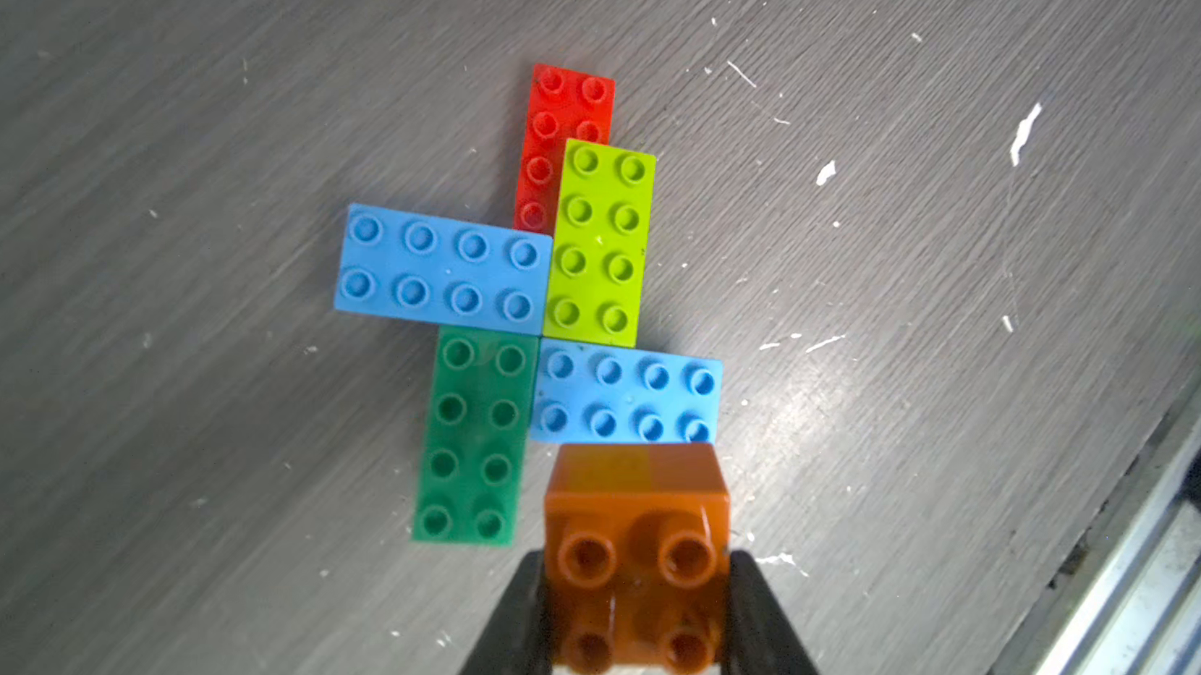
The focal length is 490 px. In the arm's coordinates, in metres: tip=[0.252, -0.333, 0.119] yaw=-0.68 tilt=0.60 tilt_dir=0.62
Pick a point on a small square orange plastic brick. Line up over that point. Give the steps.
Small square orange plastic brick: pixel (637, 493)
Where the gripper would land: (629, 583)
Error right in the image ≈ -0.002 m
Error up in the image ≈ 0.020 m
Image right, in the arm's axes = (cos(yaw), sin(yaw)) = (cos(-0.68), sin(-0.68)) = (0.778, -0.629)
Image up, in the arm's axes = (-sin(yaw), cos(yaw)) = (0.629, 0.778)
Move = error right × image right + error up × image up = -0.002 × (0.778, -0.629) + 0.020 × (0.629, 0.778) = (0.011, 0.017) m
Target = tip + move = (0.252, -0.333) + (0.011, 0.017) = (0.263, -0.316) m
Length of the move = √(0.011² + 0.017²) = 0.02025 m
Lined up before moving (within 0.02 m)? 0.02025 ≥ 0.02, so no
